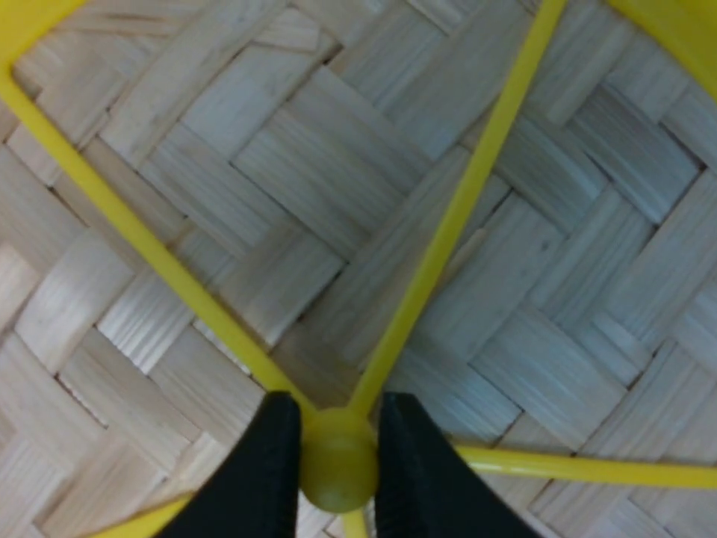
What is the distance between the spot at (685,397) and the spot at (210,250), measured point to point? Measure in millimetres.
Approx. 91 mm.
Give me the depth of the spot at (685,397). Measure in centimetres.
Approx. 12.8 cm.
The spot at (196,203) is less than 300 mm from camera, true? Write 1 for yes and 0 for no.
1
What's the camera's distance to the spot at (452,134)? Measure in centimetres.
Approx. 12.5 cm.
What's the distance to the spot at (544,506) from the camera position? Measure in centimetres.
Approx. 12.8 cm.
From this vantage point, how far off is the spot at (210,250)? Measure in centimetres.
Approx. 12.3 cm.
